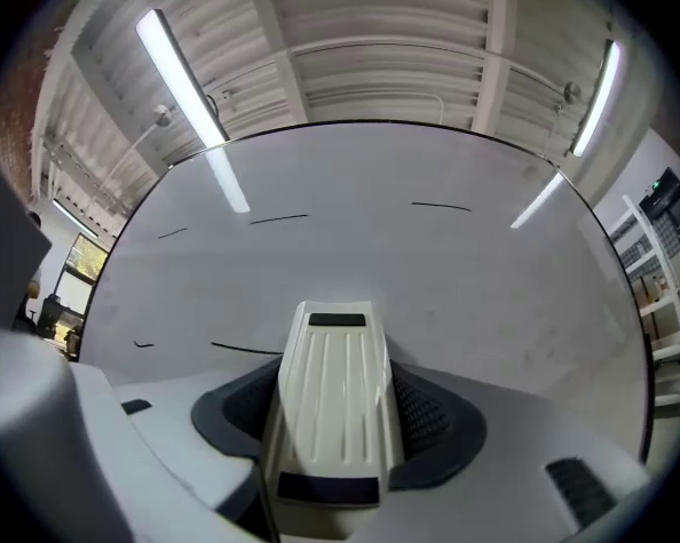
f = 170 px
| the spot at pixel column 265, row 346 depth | 11.9 cm |
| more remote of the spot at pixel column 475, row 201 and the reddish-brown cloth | not in view |
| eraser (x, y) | column 331, row 409 |
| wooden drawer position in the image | not visible |
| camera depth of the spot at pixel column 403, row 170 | 21.2 cm |
